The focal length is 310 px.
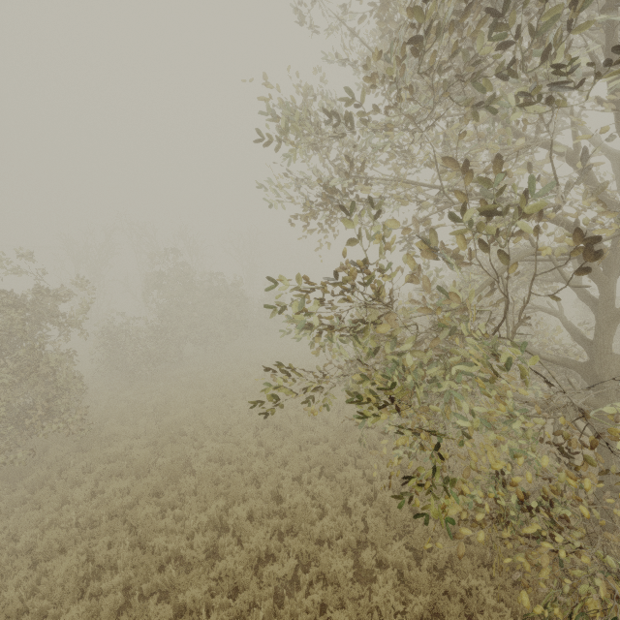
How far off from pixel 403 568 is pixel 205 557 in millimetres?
4626

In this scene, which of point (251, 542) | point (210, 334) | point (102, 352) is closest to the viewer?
point (251, 542)

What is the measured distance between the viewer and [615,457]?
695 cm

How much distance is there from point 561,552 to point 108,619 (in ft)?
26.2

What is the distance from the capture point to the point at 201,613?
20.6 ft

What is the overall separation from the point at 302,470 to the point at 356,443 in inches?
81.0

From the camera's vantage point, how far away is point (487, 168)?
13.3 ft

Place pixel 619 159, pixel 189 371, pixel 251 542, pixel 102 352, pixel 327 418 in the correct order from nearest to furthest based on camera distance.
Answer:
1. pixel 619 159
2. pixel 251 542
3. pixel 327 418
4. pixel 102 352
5. pixel 189 371

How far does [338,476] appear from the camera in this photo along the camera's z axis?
9.20m

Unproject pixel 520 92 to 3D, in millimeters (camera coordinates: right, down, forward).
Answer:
(1983, -2047, 2918)

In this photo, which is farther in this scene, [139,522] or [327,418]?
[327,418]

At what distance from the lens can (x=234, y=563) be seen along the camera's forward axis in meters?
6.98

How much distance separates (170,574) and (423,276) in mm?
8220

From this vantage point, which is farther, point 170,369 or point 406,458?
point 170,369

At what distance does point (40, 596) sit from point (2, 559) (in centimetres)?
173

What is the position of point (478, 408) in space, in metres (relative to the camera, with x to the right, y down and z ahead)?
(2.36, 1.38, 4.35)

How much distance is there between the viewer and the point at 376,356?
9258 mm

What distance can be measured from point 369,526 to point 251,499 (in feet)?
10.6

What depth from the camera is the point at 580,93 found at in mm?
6016

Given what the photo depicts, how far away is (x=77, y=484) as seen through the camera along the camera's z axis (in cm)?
1021

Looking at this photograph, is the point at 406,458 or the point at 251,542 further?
the point at 406,458

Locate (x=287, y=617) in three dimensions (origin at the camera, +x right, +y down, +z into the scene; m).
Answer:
(-0.41, 5.56, 5.61)

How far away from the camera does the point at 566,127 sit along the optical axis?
24.6ft
